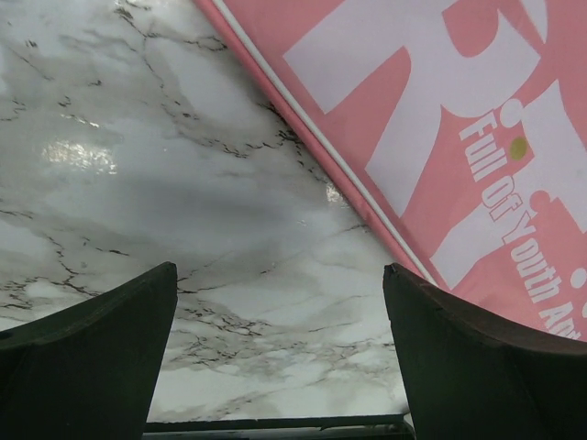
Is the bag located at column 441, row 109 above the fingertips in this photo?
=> Yes.
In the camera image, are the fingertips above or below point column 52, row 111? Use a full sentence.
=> In the camera image, the fingertips are below point column 52, row 111.
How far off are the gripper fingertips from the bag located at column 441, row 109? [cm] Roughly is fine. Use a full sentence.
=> The distance from the fingertips to the bag located at column 441, row 109 is 10 centimeters.
